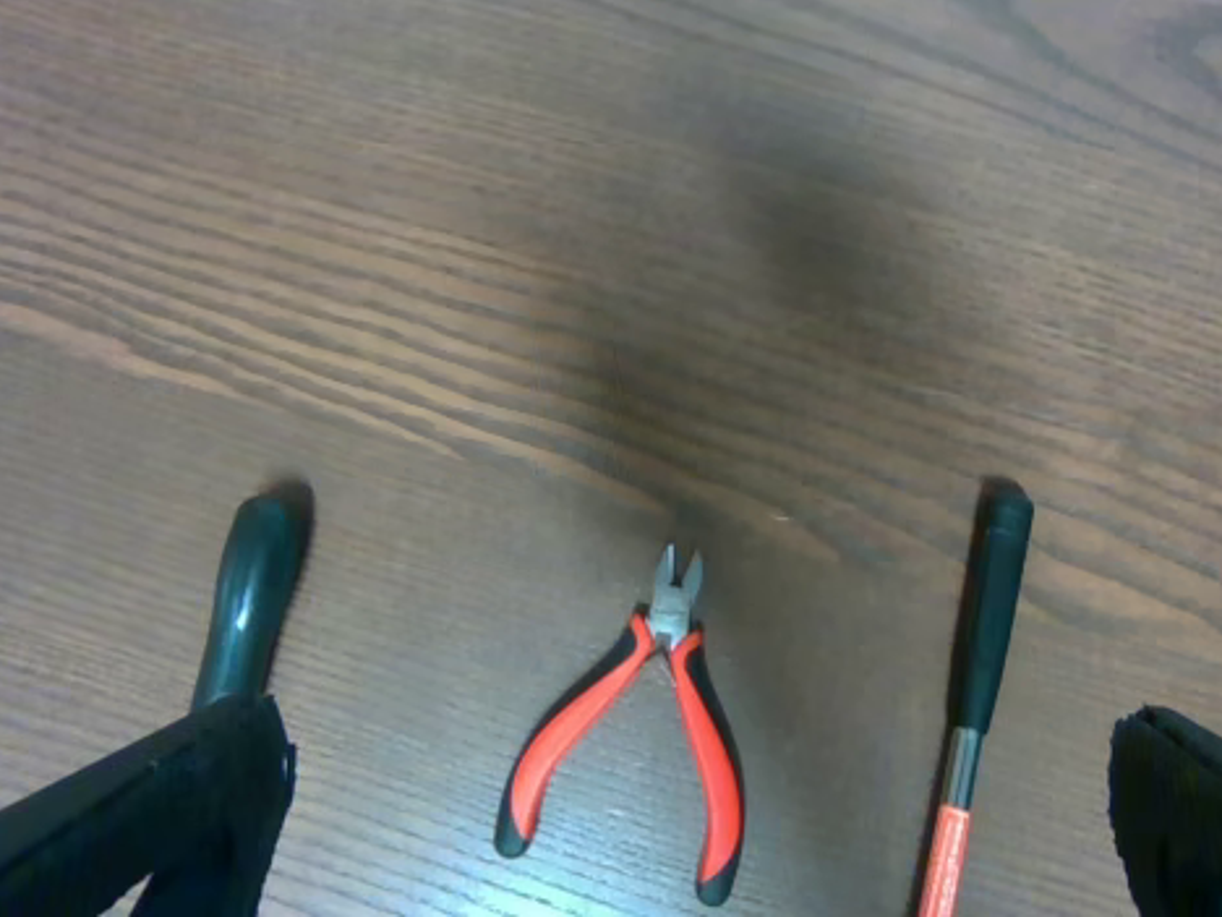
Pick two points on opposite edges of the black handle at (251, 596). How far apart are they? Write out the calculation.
Real size ≈ 2.1 cm
Opposite edges: (217, 588), (287, 605)
Size in the image = √((287 − 217)² + (605 − 588)²) = 72 px
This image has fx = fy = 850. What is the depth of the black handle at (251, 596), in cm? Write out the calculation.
Distance from the camera = focal length × real size ÷ size in the image = 850 × 2.1 ÷ 72 = 24.8 cm
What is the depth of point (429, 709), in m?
0.274
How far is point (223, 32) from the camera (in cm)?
33.2
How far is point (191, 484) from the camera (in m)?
0.288
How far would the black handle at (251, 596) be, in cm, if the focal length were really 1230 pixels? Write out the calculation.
Distance from the camera = focal length × real size ÷ size in the image = 1230 × 2.1 ÷ 72 = 35.9 cm
